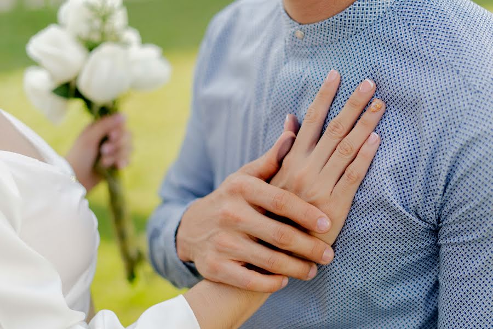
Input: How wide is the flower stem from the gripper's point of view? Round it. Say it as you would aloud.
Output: Two centimetres.
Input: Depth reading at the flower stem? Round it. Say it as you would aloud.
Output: One hundred one centimetres.
